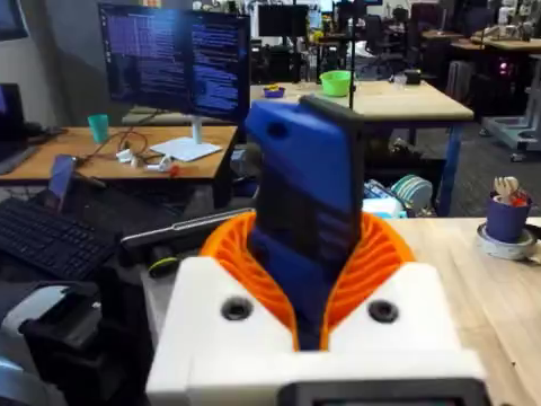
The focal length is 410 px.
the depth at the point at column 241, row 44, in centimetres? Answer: 130 cm
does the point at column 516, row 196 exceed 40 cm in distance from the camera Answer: Yes
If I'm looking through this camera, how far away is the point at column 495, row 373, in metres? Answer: 0.53 m
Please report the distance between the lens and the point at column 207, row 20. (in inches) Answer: 52 in
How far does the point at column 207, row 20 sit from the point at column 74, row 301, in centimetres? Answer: 117 cm
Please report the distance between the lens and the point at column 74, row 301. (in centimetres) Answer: 36 cm
